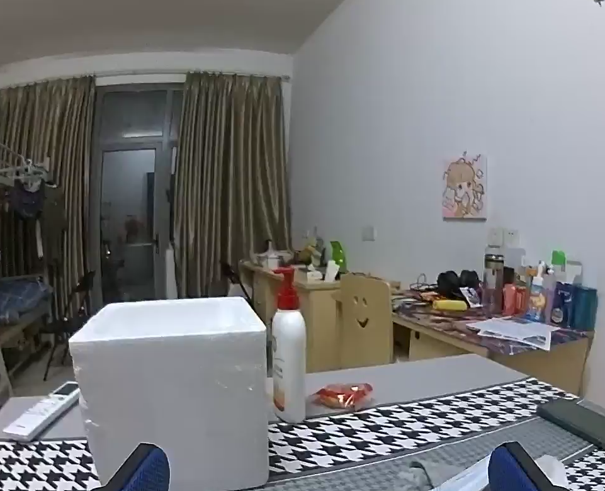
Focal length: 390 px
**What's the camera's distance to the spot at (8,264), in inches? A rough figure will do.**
122 in

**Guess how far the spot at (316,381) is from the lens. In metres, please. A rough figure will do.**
0.61 m

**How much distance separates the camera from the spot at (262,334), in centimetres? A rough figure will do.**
32 cm

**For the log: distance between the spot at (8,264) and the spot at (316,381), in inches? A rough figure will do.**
153 in

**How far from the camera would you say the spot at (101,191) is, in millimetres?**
3655 mm

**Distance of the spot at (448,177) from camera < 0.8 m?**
no

